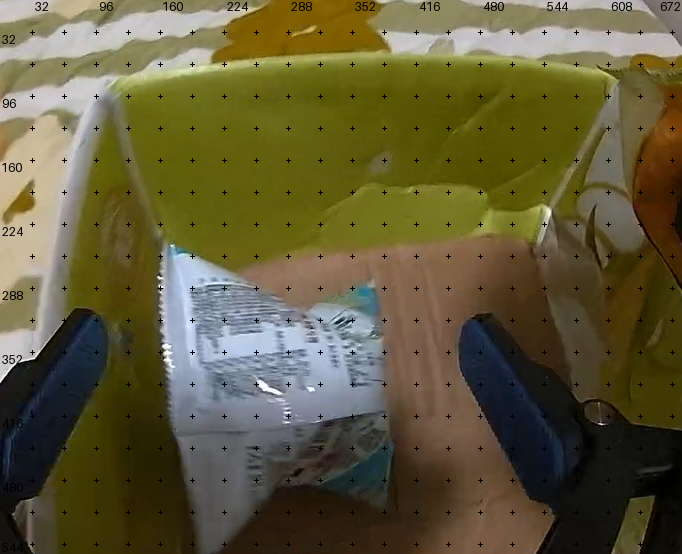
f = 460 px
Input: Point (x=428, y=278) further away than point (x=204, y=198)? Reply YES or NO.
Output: YES.
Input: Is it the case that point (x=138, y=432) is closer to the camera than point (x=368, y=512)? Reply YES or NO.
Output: YES.
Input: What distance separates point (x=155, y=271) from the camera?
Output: 20.9 centimeters.
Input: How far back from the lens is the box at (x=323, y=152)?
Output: 21.2 centimeters.
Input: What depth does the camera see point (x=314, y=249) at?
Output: 27.0 centimeters.
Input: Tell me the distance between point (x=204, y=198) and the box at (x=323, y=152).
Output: 6.2 centimeters.
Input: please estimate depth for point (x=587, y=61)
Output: 65.0 centimeters.
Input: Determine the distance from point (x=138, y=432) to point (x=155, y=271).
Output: 7.9 centimeters.
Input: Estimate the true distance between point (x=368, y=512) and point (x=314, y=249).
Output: 15.2 centimeters.
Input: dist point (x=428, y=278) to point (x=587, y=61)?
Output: 63.9 centimeters.
